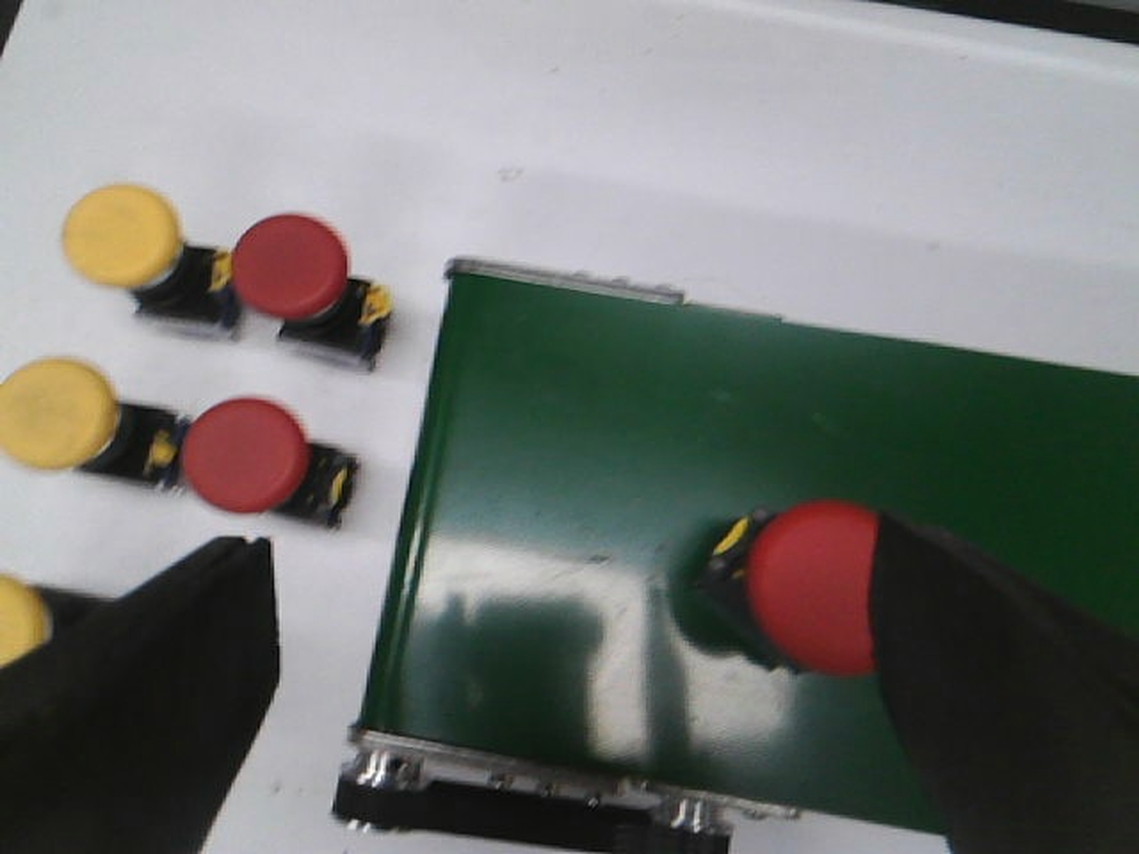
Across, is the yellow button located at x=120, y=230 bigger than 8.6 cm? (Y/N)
N
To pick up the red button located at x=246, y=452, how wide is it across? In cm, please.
about 3.8 cm
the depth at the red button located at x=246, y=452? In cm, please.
about 26.7 cm
